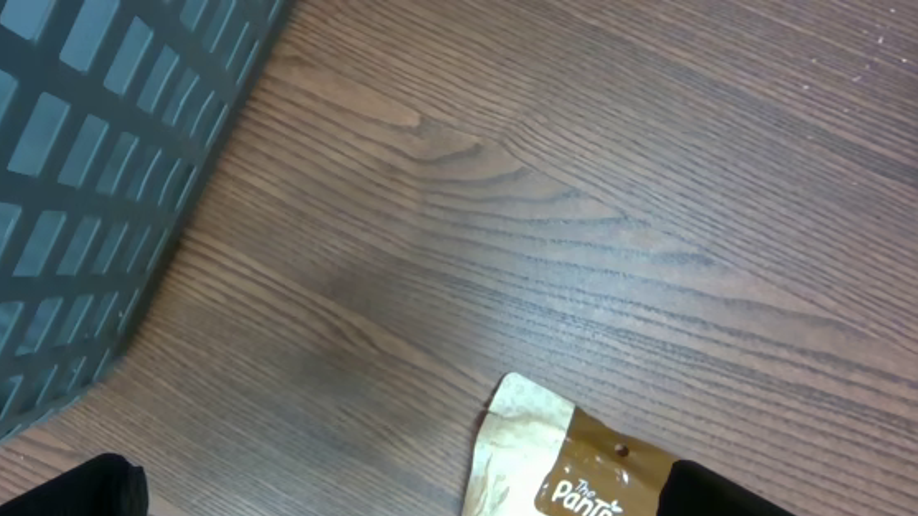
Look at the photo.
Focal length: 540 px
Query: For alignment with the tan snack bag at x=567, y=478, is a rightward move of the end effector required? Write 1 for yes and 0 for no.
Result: 1
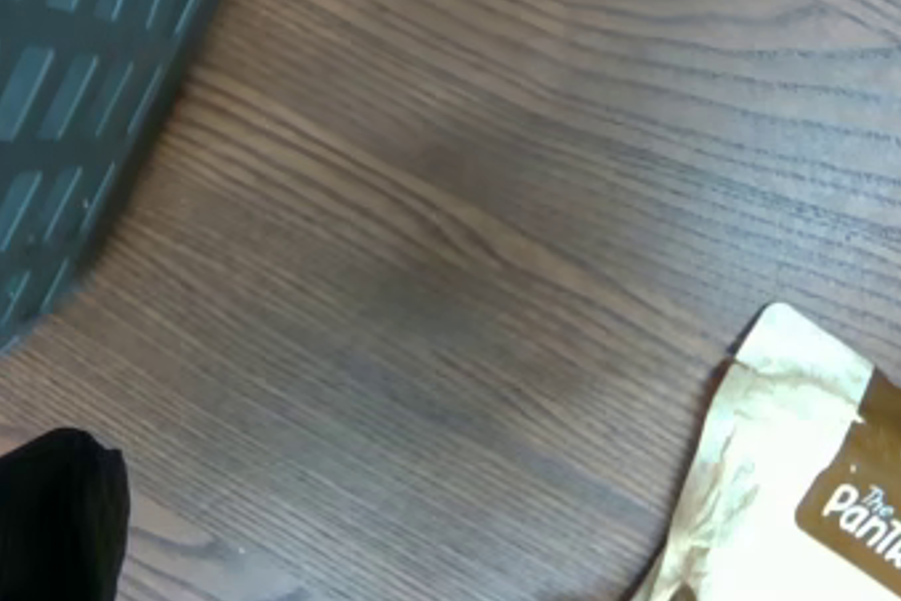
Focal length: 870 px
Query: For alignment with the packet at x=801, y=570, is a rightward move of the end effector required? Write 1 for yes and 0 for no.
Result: 1
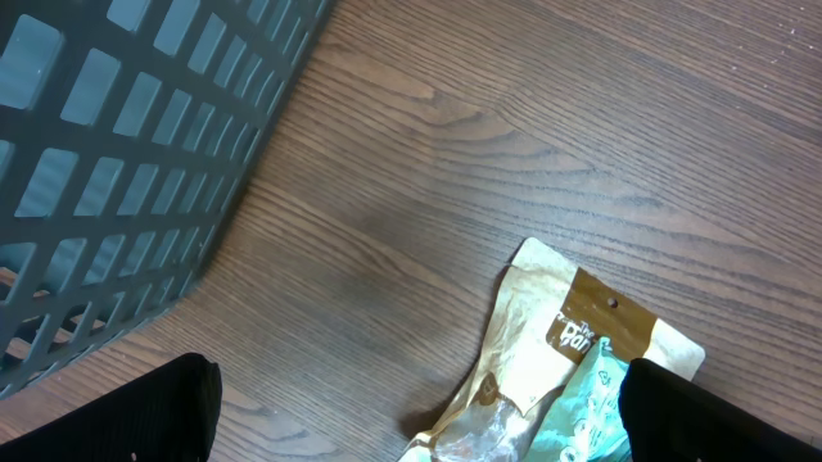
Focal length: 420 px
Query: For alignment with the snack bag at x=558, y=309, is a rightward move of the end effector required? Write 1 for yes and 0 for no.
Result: 1
